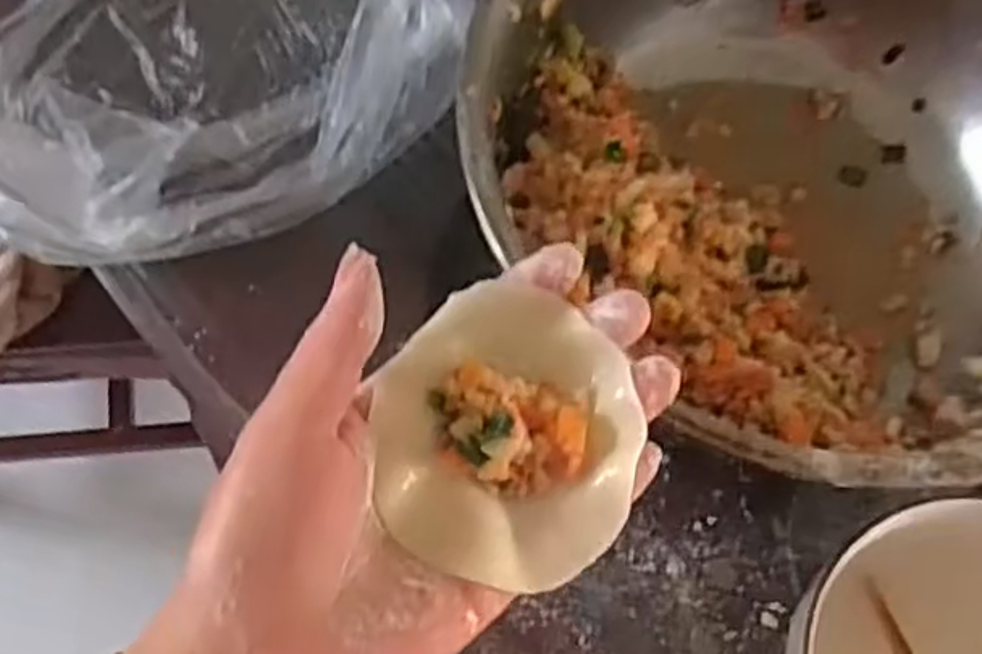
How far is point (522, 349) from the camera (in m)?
0.266
